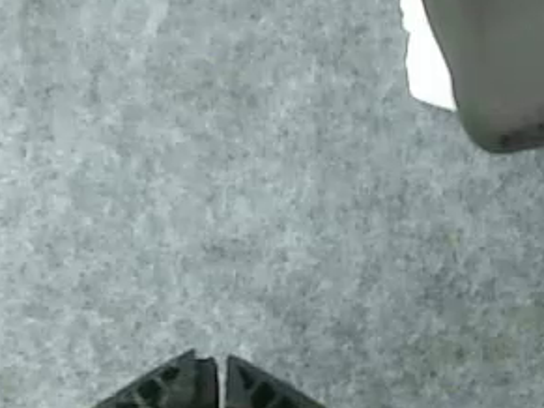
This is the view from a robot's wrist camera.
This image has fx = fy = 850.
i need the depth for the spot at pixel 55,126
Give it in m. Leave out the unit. 0.142
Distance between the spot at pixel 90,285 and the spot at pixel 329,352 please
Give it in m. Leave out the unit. 0.040
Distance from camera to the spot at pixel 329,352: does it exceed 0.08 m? Yes
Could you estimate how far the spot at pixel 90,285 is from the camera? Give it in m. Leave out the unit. 0.138
